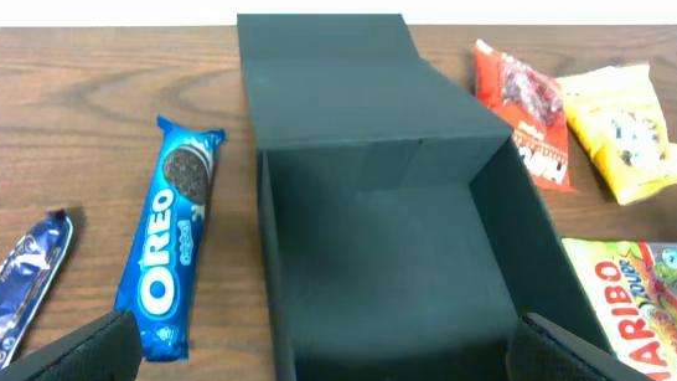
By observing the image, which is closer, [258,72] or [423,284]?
[423,284]

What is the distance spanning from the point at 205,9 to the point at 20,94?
0.682ft

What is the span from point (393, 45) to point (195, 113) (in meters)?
0.239

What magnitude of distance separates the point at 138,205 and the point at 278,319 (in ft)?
0.532

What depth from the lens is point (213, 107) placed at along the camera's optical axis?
0.380 metres

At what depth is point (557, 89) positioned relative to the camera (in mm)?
444

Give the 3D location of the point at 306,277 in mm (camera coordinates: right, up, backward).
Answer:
(-25, -67, -312)

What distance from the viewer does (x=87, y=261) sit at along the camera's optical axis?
0.291 m

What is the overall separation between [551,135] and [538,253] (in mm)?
149

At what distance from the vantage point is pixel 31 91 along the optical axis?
1.160ft

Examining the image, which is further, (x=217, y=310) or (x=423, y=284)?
(x=423, y=284)

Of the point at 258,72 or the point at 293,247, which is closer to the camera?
the point at 293,247

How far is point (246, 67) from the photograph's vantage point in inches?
16.04

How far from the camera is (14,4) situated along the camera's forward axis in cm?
40.1

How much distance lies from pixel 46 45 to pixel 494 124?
425mm

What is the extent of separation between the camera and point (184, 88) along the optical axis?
385 millimetres

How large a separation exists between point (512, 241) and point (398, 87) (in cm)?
16.7

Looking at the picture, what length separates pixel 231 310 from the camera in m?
0.292

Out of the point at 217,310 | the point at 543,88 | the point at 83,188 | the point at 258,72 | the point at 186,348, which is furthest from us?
the point at 543,88

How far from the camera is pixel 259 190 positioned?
31.0cm

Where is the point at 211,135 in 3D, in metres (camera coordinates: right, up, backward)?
(-0.104, 0.045, -0.324)

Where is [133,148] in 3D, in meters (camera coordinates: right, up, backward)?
(-0.180, 0.037, -0.344)

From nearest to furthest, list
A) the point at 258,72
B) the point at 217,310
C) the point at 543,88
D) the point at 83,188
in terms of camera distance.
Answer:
1. the point at 217,310
2. the point at 83,188
3. the point at 258,72
4. the point at 543,88
